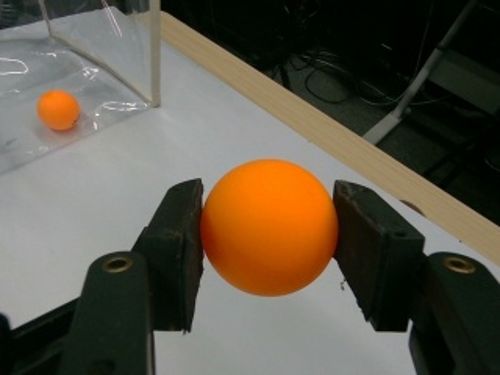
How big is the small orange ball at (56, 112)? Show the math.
True size ≈ 4.0 cm
Endpoints: (49, 127), (66, 92)
Size in pixels = √((66 − 49)² + (127 − 92)²) = 39 px
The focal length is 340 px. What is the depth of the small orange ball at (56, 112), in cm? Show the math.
Depth = focal length × true size / size in pixels = 340 × 4.0 / 39 = 34.9 cm
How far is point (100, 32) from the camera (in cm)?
47.8
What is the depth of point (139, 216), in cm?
31.3
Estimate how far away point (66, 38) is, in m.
0.457
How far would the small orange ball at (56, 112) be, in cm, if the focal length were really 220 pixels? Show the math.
Depth = focal length × true size / size in pixels = 220 × 4.0 / 39 = 22.6 cm
